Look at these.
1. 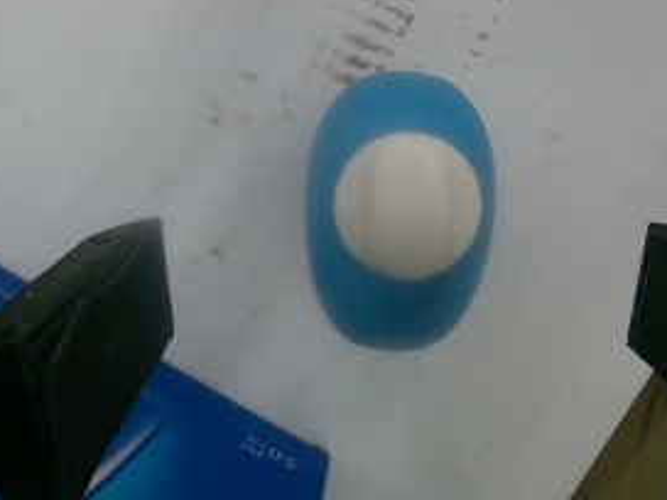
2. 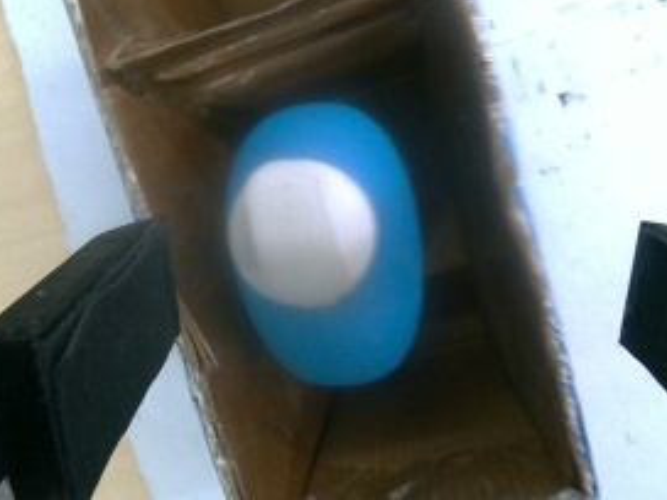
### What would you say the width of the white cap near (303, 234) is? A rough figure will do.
3 centimetres.

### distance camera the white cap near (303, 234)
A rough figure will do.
11 centimetres.

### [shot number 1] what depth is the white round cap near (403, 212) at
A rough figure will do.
11 centimetres.

